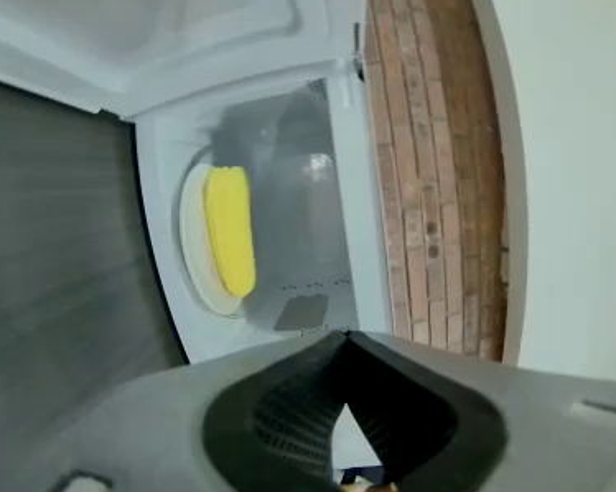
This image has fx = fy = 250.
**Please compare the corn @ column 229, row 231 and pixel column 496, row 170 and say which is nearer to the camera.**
The corn @ column 229, row 231

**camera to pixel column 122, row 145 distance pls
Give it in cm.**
About 22.7 centimeters

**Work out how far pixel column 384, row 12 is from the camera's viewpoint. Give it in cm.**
About 51.0 centimeters

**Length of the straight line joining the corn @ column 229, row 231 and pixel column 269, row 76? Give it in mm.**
About 167 millimeters

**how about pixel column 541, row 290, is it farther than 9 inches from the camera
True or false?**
True

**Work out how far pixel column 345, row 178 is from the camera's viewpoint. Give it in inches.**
About 7.8 inches

